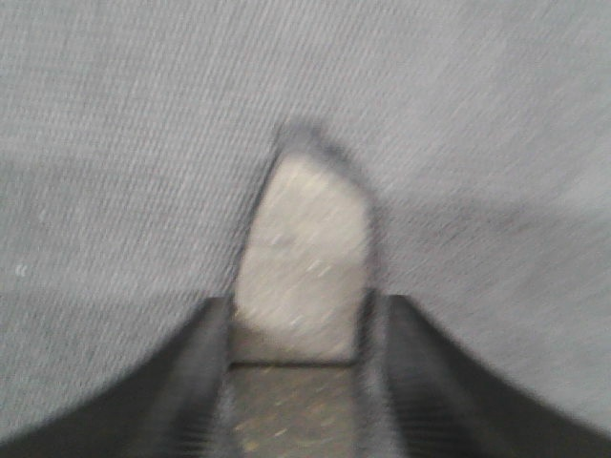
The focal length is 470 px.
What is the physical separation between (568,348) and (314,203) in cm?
8.9

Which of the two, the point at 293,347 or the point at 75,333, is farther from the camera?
the point at 75,333

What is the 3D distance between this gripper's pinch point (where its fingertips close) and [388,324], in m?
0.021

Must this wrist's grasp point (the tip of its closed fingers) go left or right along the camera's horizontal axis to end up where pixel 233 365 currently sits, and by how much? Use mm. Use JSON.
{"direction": "left", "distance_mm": 18}

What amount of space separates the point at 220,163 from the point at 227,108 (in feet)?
0.050

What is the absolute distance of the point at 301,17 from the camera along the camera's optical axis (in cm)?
12.5

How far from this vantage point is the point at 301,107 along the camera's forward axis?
129 millimetres

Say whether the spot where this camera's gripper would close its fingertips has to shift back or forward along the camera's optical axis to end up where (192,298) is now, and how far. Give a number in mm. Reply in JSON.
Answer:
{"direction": "forward", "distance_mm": 19}

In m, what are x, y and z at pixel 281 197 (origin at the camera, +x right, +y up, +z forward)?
(-0.006, 0.004, 0.113)

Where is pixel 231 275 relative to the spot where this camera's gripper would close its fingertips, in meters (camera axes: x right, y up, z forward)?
(-0.021, 0.012, 0.017)

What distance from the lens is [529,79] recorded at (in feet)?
0.415

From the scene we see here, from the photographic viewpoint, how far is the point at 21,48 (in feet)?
0.421

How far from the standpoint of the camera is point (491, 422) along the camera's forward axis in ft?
0.223

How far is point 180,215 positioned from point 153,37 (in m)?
0.048

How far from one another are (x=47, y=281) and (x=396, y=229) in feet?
0.335

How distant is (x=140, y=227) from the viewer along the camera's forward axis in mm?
136

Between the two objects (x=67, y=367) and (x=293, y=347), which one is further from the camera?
(x=67, y=367)

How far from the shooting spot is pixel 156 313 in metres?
0.141

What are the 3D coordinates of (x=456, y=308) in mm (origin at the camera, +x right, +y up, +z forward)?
(44, -28, 138)

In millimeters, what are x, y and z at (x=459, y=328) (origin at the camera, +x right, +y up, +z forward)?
(45, -34, 139)

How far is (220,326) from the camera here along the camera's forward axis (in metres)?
0.115

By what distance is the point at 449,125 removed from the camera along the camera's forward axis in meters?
0.129

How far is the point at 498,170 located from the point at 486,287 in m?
0.034
